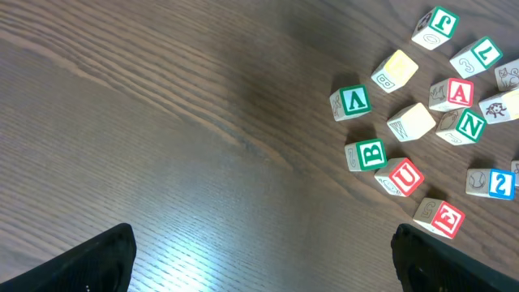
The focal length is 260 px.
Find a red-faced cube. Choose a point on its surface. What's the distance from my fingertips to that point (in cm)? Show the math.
Where the fingertips would meet: at (258, 239), depth ≈ 9.5 cm
Red-faced cube: at (451, 94), depth ≈ 28.6 cm
Ahead = object depth − fingertip depth = 28.6 − 9.5 = 19.1 cm
Right of the fingertips ≈ 20.9 cm
Down from the fingertips ≈ -9.1 cm
Total distance = √(ahead² + right² + down²) = √(19.1² + 20.9² + (-9.1)²) = 29.7 cm
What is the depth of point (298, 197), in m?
0.29
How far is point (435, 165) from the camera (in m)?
0.31
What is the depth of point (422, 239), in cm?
8.0
